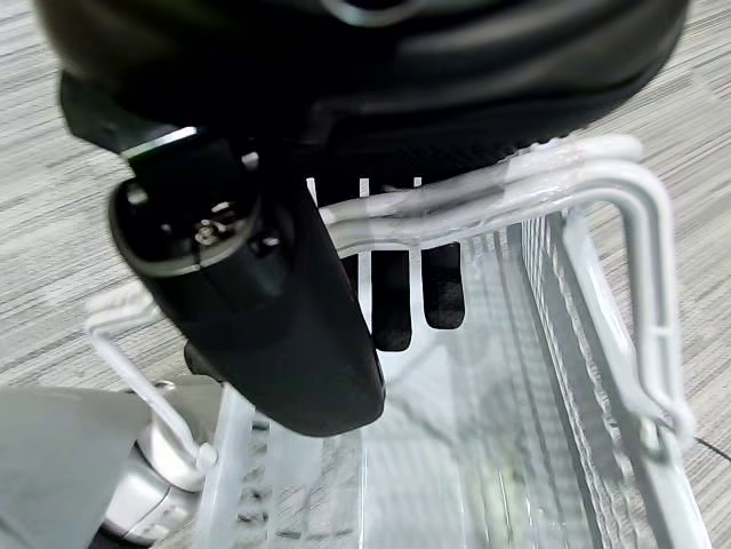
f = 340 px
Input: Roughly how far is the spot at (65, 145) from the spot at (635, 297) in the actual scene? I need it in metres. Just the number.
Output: 0.970
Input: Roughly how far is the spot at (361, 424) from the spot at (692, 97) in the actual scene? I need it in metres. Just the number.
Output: 1.312
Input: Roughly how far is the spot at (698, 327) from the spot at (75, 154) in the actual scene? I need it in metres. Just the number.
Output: 1.321
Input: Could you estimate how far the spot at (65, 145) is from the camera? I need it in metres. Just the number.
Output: 0.709
